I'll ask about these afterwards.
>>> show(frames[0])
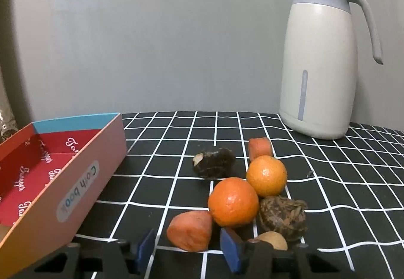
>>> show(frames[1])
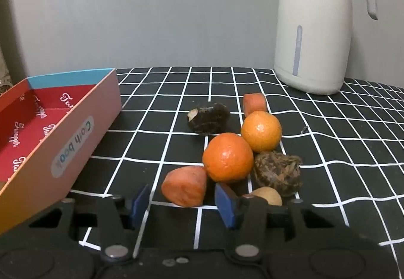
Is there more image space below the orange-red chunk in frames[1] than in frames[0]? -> yes
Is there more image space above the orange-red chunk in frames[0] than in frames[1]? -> yes
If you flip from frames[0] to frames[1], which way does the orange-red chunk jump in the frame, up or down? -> up
